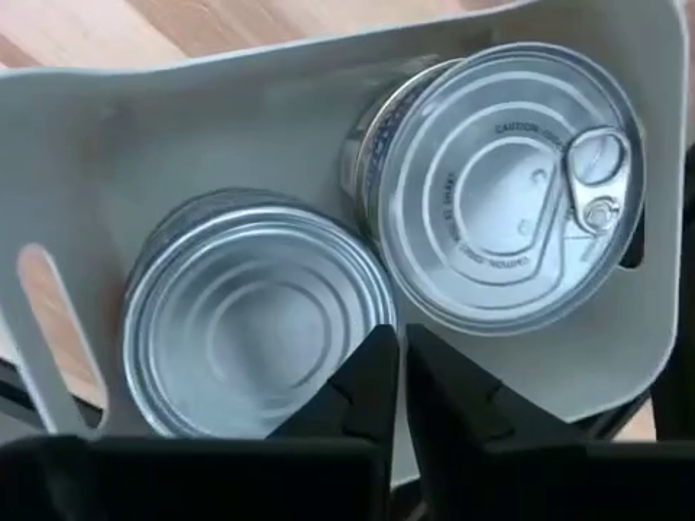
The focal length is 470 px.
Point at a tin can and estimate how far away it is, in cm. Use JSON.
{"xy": [259, 297], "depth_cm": 13.2}
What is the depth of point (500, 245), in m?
0.144
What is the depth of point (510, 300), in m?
0.149
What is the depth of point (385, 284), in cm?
13.8
